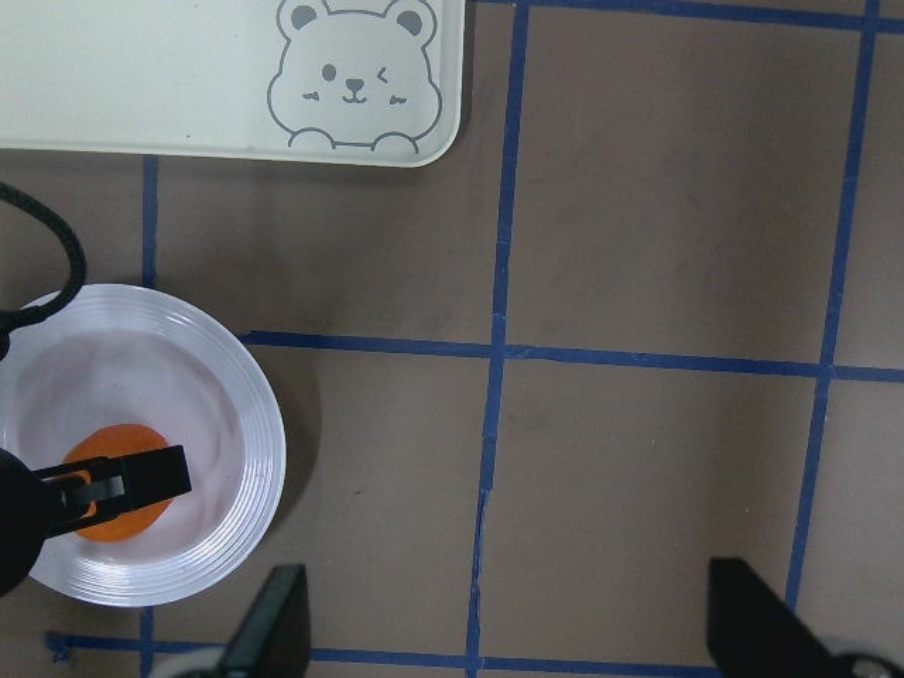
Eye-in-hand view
**Which way is the orange at pixel (123, 438) from the gripper, left or right?**
left

**If we only count the gripper's forward direction, how far is the orange at pixel (123, 438) from the fingertips?**
26.8 cm

